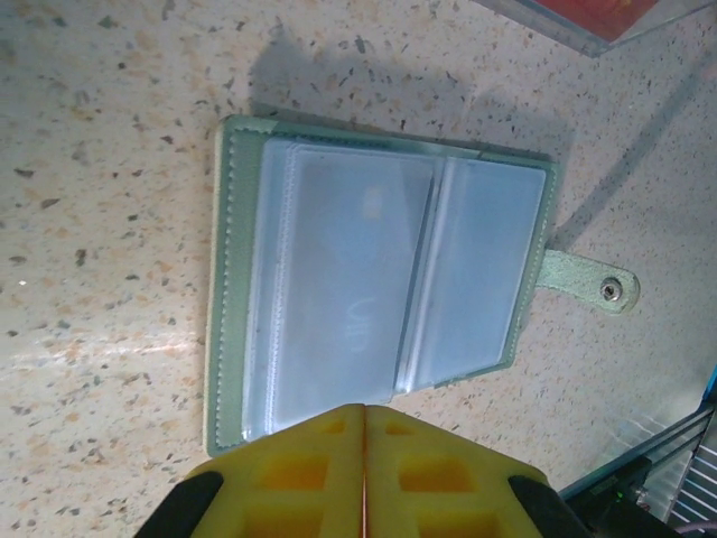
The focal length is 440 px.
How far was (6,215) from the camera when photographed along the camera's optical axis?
0.311 feet

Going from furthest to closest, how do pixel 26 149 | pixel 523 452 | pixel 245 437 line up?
pixel 523 452
pixel 245 437
pixel 26 149

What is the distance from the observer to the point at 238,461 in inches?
2.67

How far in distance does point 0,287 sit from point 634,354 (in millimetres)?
398

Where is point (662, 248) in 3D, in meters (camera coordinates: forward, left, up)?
(0.313, -0.221, 0.015)

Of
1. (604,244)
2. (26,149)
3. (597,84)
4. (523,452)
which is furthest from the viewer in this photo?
(523,452)

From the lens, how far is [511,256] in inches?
7.64

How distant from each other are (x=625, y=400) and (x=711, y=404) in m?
0.33

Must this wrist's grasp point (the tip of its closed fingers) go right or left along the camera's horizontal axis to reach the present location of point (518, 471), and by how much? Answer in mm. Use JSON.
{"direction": "right", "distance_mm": 23}

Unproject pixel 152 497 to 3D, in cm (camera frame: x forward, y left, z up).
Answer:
(13.7, 6.5, -7.3)

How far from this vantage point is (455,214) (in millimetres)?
164

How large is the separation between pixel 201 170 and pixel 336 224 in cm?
4.1

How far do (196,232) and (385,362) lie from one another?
0.09m

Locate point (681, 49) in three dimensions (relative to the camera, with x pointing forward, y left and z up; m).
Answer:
(0.241, -0.181, 0.122)

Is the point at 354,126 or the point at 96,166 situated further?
the point at 354,126

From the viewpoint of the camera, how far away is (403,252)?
153 mm

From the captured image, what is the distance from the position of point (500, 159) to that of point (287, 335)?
4.37 inches

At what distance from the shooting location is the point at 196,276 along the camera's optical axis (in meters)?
0.12

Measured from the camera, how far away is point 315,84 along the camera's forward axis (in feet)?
0.41

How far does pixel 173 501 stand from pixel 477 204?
0.14 m

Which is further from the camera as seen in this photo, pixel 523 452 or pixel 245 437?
pixel 523 452

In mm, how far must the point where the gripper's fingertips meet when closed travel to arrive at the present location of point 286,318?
50

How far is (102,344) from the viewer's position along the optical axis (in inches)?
4.50

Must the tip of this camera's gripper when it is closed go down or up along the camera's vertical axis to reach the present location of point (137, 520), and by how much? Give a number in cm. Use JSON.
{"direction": "down", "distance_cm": 4.6}

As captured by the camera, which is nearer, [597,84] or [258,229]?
[258,229]

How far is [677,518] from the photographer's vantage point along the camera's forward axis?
61.2 centimetres

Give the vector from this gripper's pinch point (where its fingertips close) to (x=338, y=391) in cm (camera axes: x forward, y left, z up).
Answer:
(6.2, 0.8, -1.0)
